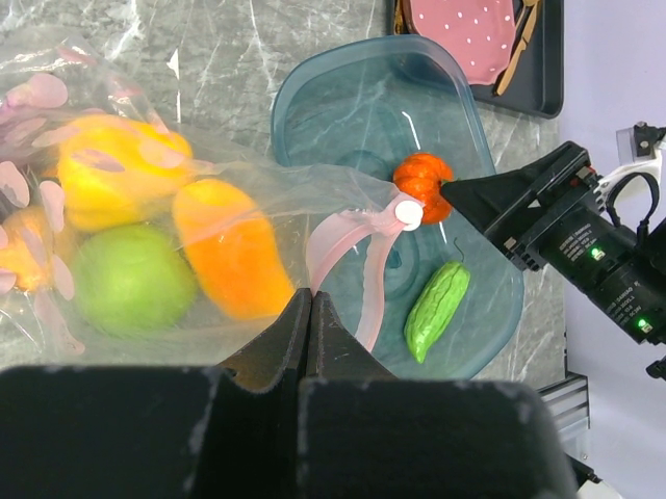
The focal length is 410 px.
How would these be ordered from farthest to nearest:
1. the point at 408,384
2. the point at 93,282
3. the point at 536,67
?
the point at 536,67 → the point at 93,282 → the point at 408,384

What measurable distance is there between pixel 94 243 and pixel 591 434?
825mm

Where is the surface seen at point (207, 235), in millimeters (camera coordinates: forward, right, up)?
(284, -86, 12)

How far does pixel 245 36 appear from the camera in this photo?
0.400m

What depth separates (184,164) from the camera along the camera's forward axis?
301mm

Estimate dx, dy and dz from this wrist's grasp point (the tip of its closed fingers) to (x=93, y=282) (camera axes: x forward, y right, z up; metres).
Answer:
(0.116, -0.151, -0.002)

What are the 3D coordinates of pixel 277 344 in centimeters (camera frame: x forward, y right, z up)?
(9.3, -1.2, -2.1)

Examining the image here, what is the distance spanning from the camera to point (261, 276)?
293mm

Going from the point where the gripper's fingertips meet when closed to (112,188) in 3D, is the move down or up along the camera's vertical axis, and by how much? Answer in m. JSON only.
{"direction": "up", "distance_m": 0.060}

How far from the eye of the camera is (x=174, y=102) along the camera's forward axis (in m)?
0.368

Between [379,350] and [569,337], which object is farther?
[569,337]

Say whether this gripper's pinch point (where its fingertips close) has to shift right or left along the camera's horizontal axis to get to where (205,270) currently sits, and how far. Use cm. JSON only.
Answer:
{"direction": "left", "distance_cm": 8.3}

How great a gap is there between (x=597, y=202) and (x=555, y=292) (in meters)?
0.372

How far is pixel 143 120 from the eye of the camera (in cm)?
34.8

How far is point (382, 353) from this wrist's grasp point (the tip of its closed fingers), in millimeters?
359

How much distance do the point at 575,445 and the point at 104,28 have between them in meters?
0.878

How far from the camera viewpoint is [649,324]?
291 mm

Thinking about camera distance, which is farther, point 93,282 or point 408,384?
point 93,282

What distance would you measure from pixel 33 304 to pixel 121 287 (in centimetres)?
8.7

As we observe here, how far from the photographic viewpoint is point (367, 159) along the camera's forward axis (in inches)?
18.68

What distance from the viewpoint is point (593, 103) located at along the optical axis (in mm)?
662

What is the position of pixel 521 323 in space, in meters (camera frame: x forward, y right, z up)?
(0.619, 0.291, -0.110)

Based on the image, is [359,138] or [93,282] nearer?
[93,282]

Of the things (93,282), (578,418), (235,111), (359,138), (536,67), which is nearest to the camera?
(93,282)

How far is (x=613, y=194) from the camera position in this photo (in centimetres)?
33.8

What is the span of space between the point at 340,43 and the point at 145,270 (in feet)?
1.105

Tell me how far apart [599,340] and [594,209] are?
0.457 m
